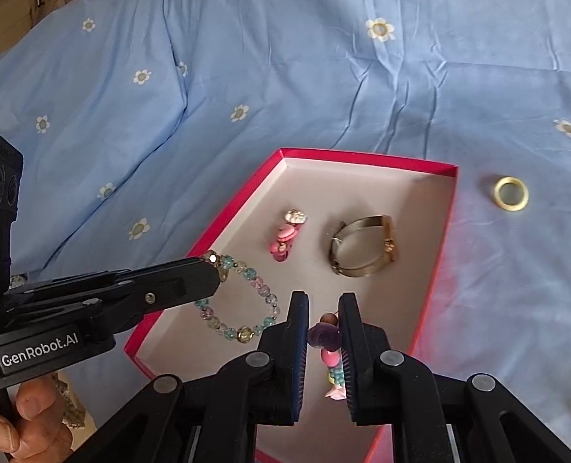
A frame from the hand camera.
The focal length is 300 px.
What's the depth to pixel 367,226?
266 millimeters
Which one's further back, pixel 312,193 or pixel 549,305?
Pixel 312,193
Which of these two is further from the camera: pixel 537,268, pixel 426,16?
Pixel 426,16
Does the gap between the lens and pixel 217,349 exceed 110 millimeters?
Yep
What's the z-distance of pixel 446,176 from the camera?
260 millimeters
